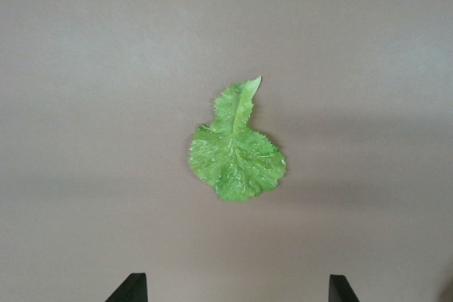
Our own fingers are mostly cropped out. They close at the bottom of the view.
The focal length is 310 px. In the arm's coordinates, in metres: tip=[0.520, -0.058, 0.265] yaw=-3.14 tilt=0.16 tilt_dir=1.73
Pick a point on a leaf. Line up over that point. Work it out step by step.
Leaf: pixel (234, 158)
Going straight down, the gripper lands at: (244, 173)
Offset right in the picture ≈ -0.013 m
Offset up in the picture ≈ 0.022 m
Picture right, in the arm's axes = (cos(yaw), sin(yaw)) = (cos(-3.14), sin(-3.14)) = (-1.000, -0.002)
Picture up, in the arm's axes = (-sin(yaw), cos(yaw)) = (0.002, -1.000)
Move = offset right * picture right + offset up * picture up = -0.013 * (-1.000, -0.002) + 0.022 * (0.002, -1.000) = (0.013, -0.022) m
Target = tip + move = (0.520, -0.058) + (0.013, -0.022) = (0.533, -0.080) m
Distance to move = sqrt(0.013^2 + (-0.022)^2) = 0.026 m
Lined up before moving (within 0.02 m)? 0.026 >= 0.02, so no
